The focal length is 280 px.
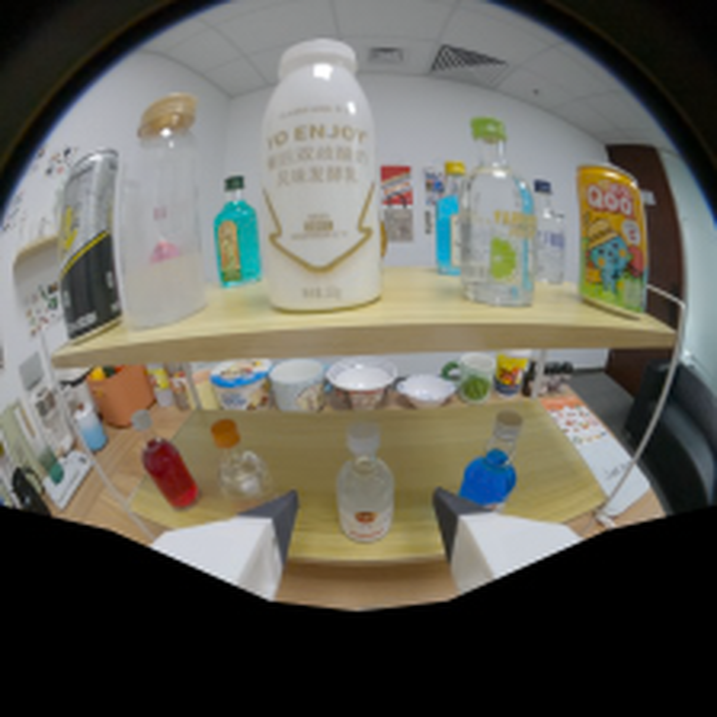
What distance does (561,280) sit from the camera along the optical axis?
0.622ft

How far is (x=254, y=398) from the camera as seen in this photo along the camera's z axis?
571mm

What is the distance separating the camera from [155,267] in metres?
0.102

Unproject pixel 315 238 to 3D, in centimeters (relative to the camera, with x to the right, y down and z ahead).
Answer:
(-1.6, -4.5, 9.5)

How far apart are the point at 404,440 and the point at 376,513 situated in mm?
133

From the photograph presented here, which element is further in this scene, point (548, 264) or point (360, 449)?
point (548, 264)

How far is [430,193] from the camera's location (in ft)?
5.238

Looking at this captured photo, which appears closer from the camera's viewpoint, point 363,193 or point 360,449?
point 363,193

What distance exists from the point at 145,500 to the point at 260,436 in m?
0.160

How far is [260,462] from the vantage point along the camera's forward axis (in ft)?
0.590

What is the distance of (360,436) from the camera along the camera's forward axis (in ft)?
0.488

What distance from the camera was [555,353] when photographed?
80.77 inches

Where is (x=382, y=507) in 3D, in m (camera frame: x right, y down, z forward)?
(0.015, 0.094, 0.161)

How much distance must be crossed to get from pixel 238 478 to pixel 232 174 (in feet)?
7.063

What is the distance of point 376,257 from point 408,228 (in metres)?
1.832

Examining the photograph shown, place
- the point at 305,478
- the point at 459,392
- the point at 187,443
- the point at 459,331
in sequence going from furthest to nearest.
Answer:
1. the point at 459,392
2. the point at 187,443
3. the point at 305,478
4. the point at 459,331

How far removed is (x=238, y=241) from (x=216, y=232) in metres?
0.024

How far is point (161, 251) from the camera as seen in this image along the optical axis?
102mm

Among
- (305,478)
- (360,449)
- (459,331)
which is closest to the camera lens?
(459,331)

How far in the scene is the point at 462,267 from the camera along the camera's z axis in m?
0.121

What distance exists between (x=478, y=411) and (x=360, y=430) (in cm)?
22.5

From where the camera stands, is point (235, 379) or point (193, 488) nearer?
point (193, 488)

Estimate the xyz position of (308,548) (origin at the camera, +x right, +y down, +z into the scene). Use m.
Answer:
(-0.037, 0.141, 0.171)
